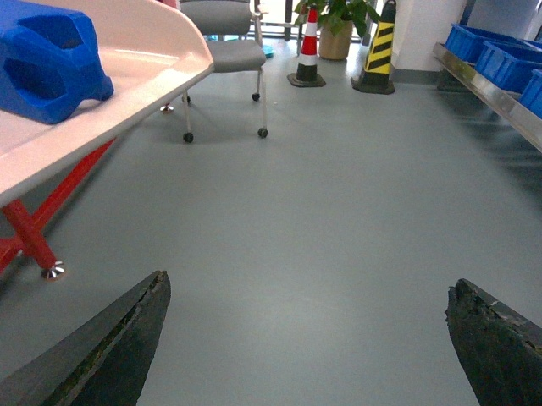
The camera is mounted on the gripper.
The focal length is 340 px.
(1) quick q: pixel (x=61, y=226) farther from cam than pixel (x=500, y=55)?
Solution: no
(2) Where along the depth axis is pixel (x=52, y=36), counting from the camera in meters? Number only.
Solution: 0.18
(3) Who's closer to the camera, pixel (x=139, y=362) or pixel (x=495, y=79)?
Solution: pixel (x=139, y=362)
